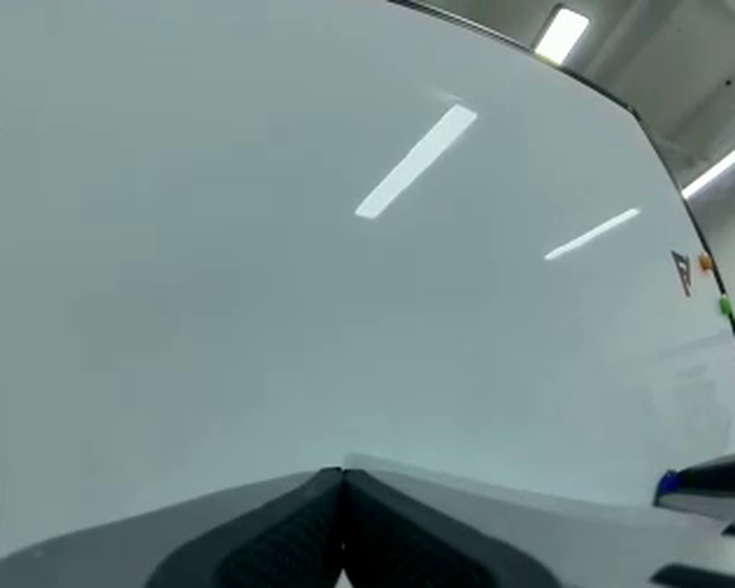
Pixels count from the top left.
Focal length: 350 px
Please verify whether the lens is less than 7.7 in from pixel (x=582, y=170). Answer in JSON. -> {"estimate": false}
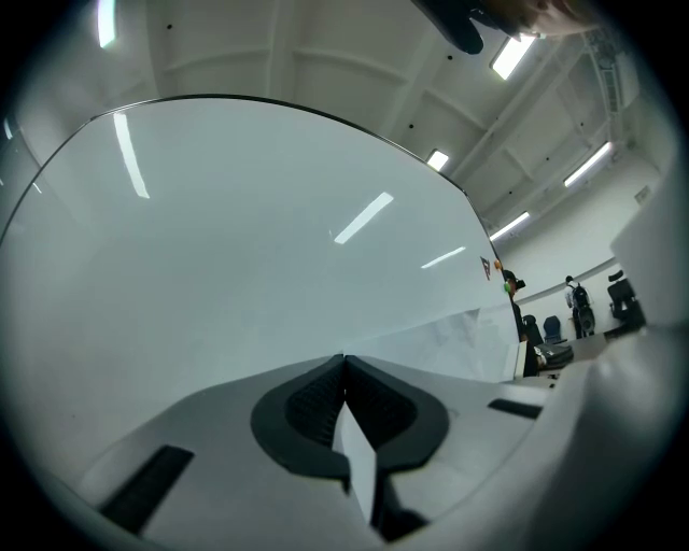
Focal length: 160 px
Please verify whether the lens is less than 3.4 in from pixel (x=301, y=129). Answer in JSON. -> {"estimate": false}
